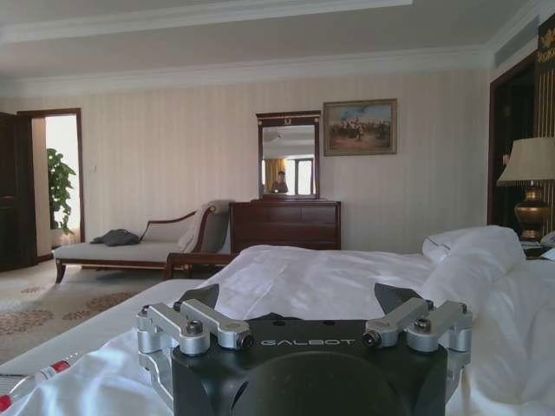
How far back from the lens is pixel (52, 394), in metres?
0.562 metres from the camera.
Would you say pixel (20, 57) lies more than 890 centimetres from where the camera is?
no
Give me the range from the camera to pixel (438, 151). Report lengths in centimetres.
Roughly 368.3 centimetres from the viewpoint.
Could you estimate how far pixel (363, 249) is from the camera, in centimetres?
Pixel (363, 249) sits about 383.9 centimetres away.
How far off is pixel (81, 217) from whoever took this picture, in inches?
Pixel (81, 217) sits about 172.6 inches away.
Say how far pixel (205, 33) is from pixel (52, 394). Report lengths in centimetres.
Looks like 330.7 centimetres.
